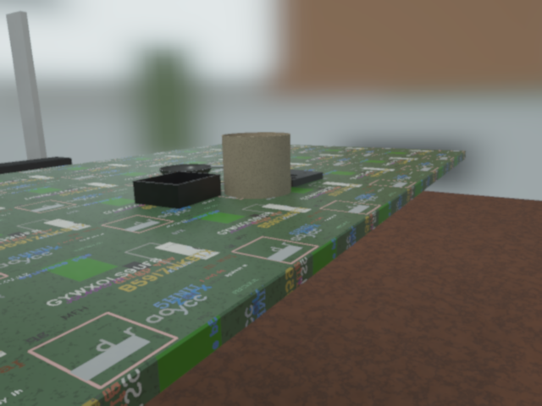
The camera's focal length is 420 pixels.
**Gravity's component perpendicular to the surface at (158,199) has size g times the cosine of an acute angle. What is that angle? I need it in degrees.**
90°

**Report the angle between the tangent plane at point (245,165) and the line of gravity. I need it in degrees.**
0°

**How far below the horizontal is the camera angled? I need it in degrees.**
13°

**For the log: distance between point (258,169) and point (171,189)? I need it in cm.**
16 cm

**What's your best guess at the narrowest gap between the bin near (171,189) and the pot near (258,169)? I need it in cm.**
1 cm

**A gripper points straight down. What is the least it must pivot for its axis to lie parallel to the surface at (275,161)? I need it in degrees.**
0°

